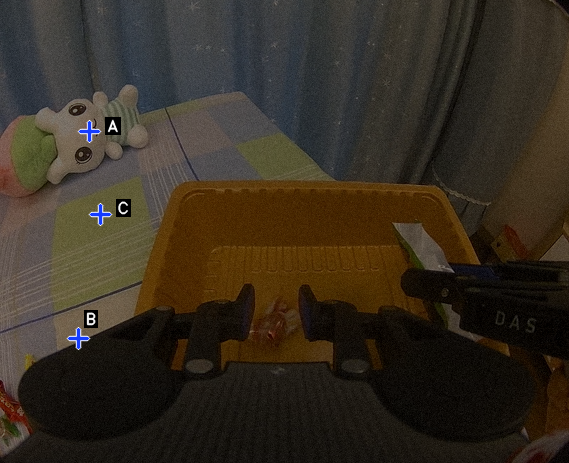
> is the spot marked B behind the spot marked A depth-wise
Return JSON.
{"answer": false}
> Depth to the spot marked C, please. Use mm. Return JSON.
{"answer_mm": 292}
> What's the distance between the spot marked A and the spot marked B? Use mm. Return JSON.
{"answer_mm": 295}
